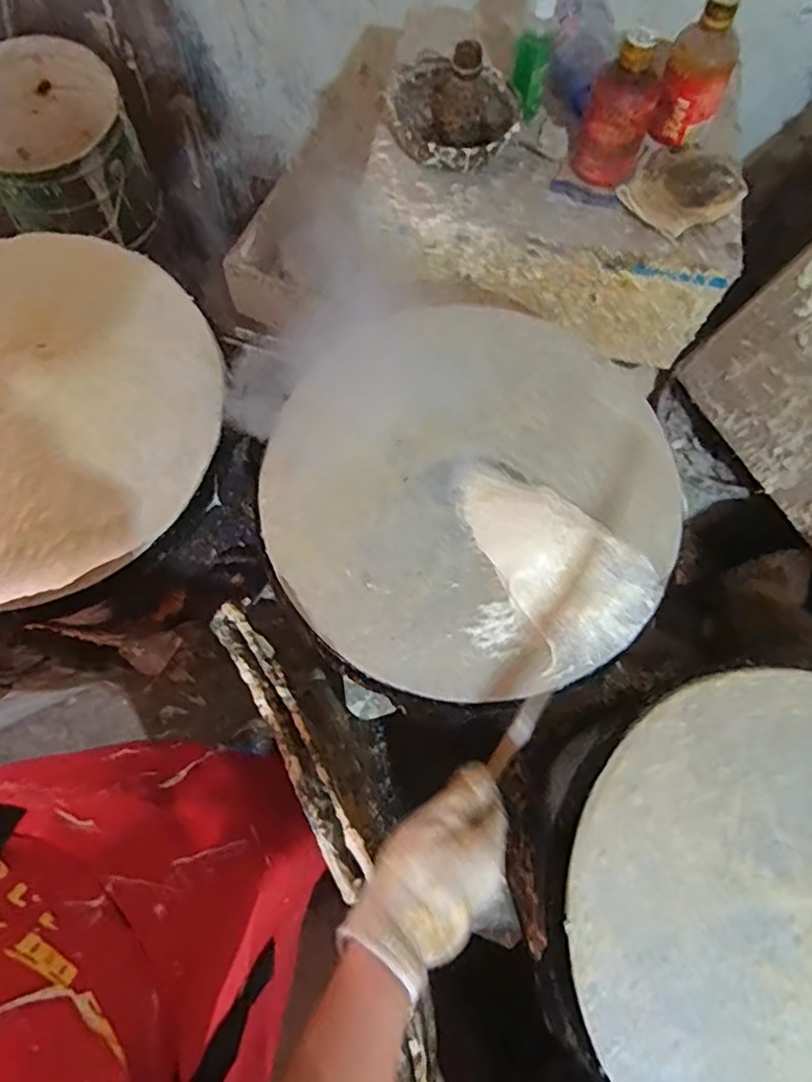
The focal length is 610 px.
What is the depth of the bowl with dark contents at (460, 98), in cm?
66.7
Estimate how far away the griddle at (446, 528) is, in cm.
55.4
